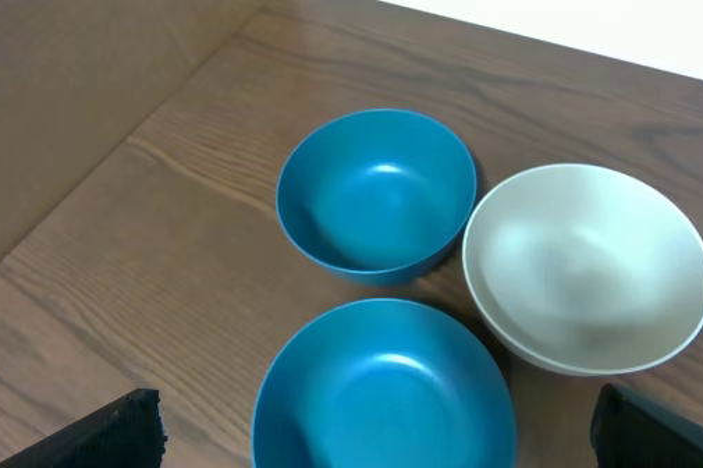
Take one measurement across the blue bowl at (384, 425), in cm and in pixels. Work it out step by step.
True size ≈ 16.7 cm
Edges: (258, 400), (510, 400)
Size in the image = 510 − 258 = 252 px
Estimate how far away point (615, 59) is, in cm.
50.2
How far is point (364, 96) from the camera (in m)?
0.522
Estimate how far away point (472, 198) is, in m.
0.374
